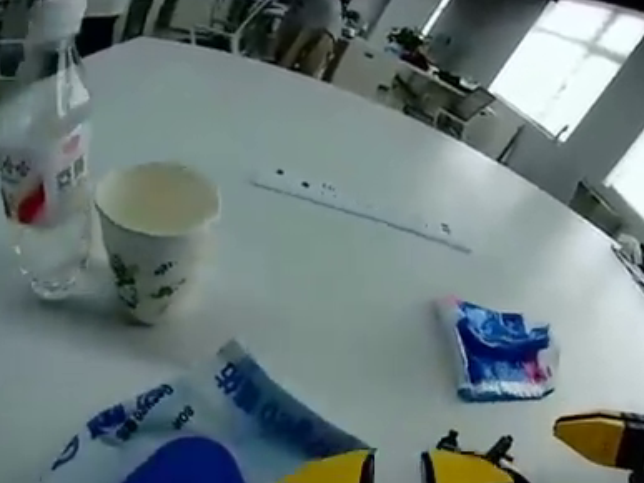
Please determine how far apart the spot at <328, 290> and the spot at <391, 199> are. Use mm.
215
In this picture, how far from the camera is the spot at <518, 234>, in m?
0.568
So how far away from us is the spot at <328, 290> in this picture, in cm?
28.1
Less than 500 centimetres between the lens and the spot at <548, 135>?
Yes.
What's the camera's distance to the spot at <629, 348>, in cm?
43.2
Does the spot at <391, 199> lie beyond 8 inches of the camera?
Yes.
